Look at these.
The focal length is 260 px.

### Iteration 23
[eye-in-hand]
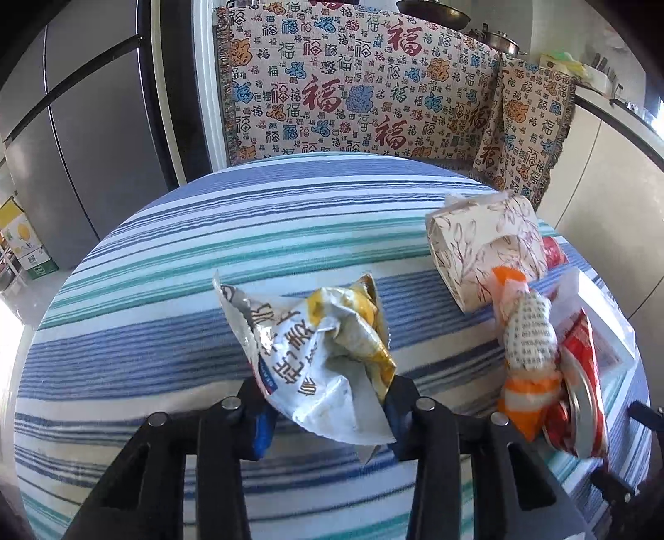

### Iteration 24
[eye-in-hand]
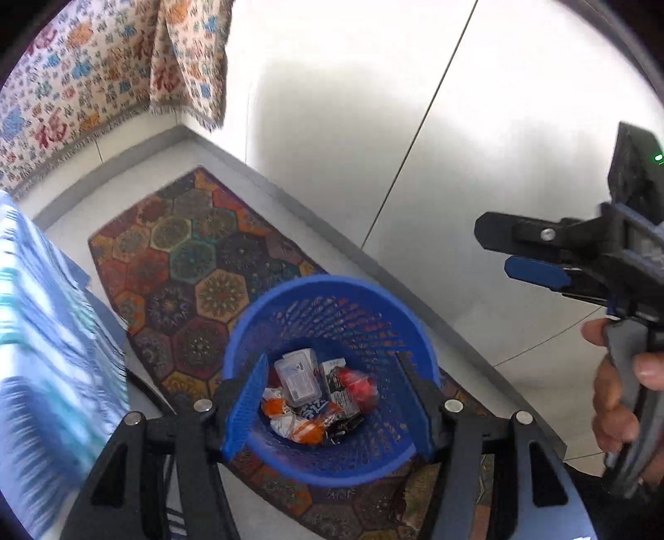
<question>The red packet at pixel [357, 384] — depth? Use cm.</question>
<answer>around 42.9cm</answer>
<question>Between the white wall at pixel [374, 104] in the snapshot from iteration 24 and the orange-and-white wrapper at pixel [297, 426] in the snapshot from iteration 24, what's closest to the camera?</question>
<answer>the white wall</answer>
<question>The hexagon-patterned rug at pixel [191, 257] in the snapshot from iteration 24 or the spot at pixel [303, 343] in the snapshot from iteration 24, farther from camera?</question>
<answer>the hexagon-patterned rug at pixel [191, 257] in the snapshot from iteration 24</answer>
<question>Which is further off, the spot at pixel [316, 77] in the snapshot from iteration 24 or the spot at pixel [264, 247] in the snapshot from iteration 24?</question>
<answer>the spot at pixel [264, 247] in the snapshot from iteration 24</answer>
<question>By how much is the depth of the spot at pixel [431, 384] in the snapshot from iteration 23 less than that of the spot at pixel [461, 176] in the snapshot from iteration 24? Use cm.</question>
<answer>19.5cm</answer>
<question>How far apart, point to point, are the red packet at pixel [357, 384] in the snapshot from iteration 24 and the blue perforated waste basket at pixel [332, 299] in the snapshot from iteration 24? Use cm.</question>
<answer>around 17.5cm</answer>
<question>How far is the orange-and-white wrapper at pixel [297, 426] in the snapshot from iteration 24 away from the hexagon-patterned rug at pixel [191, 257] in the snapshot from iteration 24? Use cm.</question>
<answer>around 46.2cm</answer>
